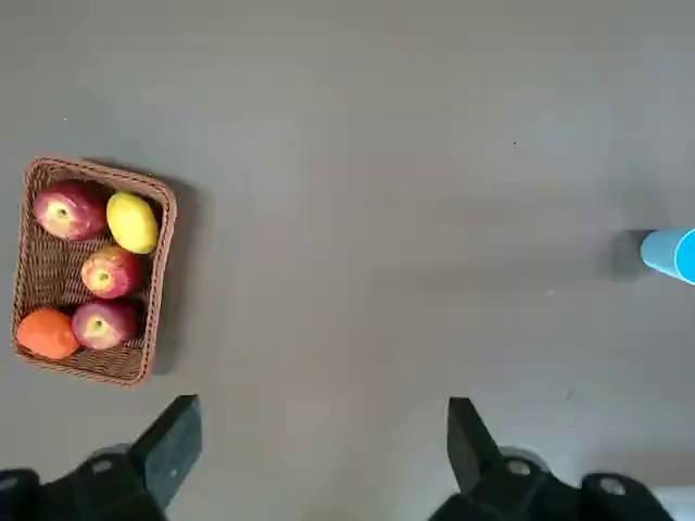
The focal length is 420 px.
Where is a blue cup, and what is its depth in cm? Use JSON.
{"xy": [667, 250], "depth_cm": 54.5}
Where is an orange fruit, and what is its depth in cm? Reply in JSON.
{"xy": [45, 331], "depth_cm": 57.3}
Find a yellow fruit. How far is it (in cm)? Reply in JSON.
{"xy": [131, 219], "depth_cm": 55.4}
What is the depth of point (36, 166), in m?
0.545
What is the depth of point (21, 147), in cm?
58.8
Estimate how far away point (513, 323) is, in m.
0.640
